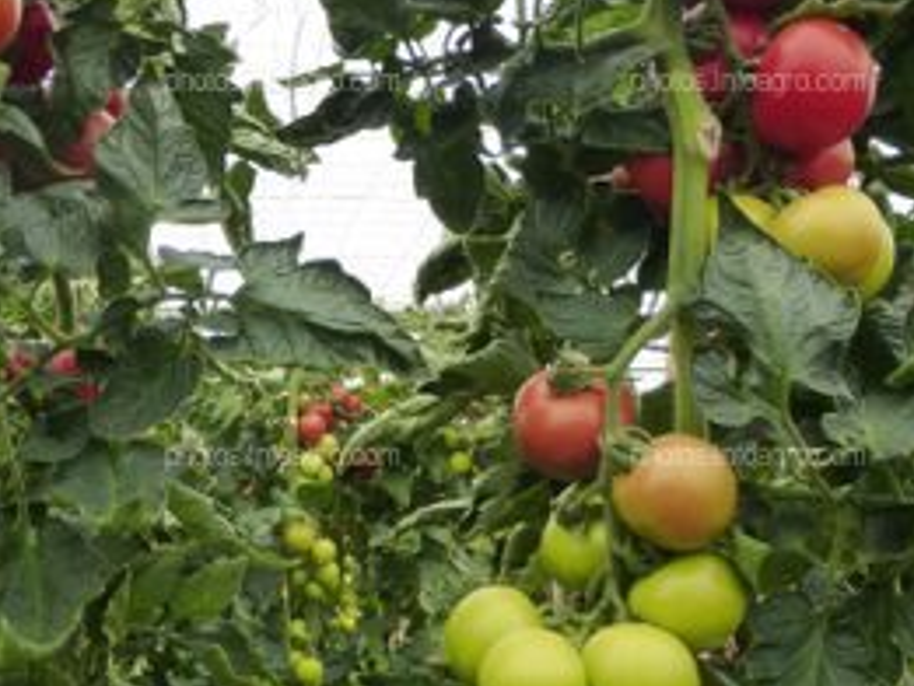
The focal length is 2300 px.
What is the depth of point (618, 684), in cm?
117.5
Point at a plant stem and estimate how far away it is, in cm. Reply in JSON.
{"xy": [688, 96], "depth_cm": 123.2}
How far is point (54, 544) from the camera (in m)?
1.19
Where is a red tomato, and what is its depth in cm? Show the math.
Pixel: (814, 89)
Edges: (775, 148), (845, 26)
Size in the image = sqrt((845 - 775)^2 + (148 - 26)^2) = 141 px
Actual size: about 7.5 cm
Depth = focal length * actual size / size in the image = 2300 * 7.5 / 141 = 122.3 cm
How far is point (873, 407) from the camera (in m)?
1.16
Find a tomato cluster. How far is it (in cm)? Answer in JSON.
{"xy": [782, 92], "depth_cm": 123.1}
